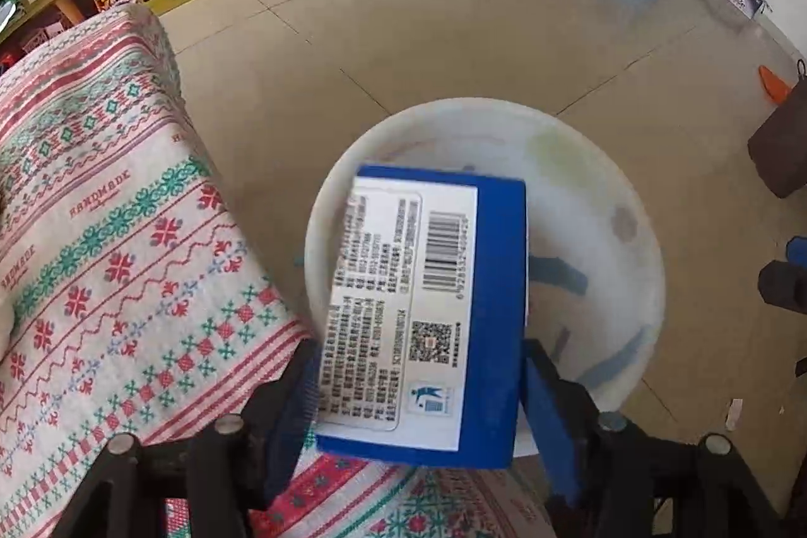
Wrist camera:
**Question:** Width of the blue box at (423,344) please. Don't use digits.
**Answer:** five centimetres

